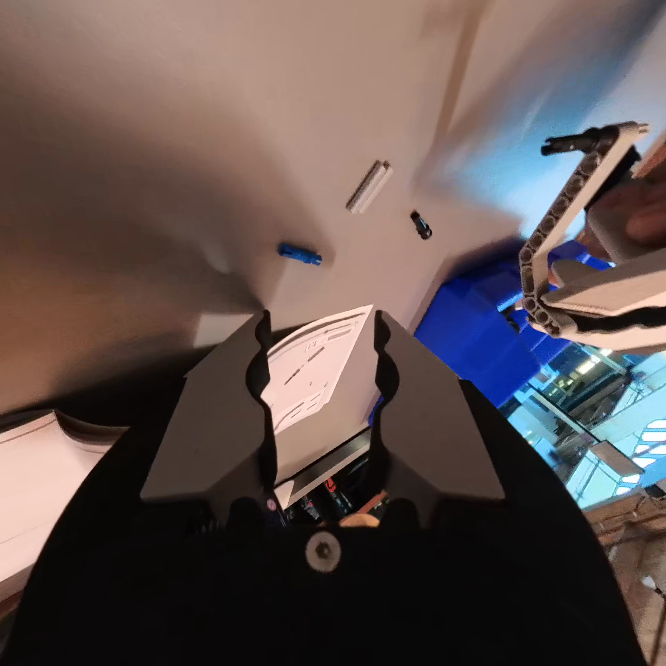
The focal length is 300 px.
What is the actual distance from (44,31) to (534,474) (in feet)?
0.444

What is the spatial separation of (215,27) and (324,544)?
117mm

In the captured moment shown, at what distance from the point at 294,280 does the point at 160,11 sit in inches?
3.89

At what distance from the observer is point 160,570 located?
0.149 feet

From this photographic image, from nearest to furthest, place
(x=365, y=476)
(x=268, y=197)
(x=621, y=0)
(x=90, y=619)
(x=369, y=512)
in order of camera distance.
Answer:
(x=90, y=619) → (x=268, y=197) → (x=621, y=0) → (x=369, y=512) → (x=365, y=476)

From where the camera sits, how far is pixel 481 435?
0.246 ft

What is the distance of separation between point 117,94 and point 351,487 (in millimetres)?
2163

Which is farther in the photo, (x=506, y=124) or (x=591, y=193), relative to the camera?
(x=506, y=124)

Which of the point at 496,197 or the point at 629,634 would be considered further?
the point at 496,197

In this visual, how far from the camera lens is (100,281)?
9.6 centimetres

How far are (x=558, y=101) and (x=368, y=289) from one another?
163mm

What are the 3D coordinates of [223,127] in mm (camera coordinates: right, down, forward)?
(-33, -61, 91)

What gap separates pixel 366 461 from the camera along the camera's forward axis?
85.53 inches

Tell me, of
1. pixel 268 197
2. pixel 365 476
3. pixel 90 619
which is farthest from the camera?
pixel 365 476

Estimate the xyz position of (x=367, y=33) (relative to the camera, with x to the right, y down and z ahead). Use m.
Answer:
(0.011, -0.095, 0.099)

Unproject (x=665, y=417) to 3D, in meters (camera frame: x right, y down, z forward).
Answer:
(4.947, 1.271, 4.670)

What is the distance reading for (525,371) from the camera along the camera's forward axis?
23.1cm

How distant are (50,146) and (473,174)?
20.2 cm

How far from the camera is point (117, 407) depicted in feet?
0.443

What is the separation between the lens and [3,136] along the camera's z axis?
65 millimetres

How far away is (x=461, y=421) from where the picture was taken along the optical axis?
3.09 inches

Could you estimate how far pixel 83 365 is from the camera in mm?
111
